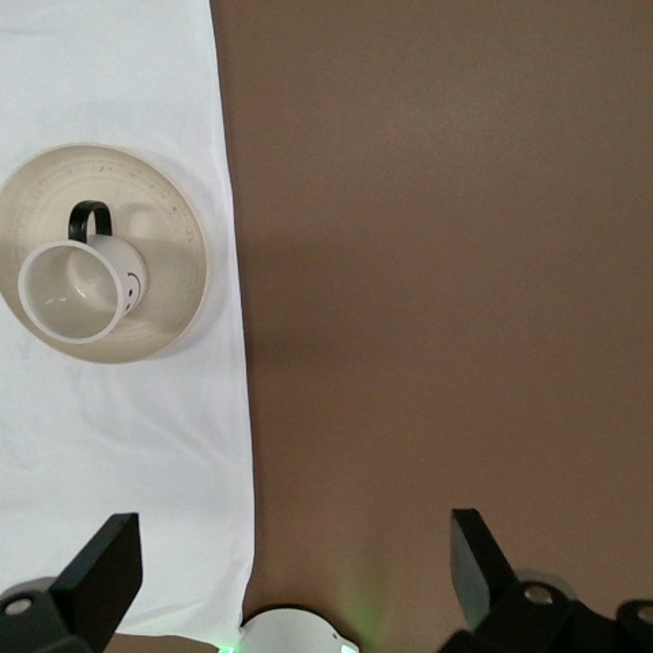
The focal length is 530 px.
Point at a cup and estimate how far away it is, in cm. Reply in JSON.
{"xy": [80, 282], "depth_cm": 55.8}
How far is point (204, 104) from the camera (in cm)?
51.2
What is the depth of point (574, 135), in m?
0.520
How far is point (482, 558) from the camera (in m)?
0.120
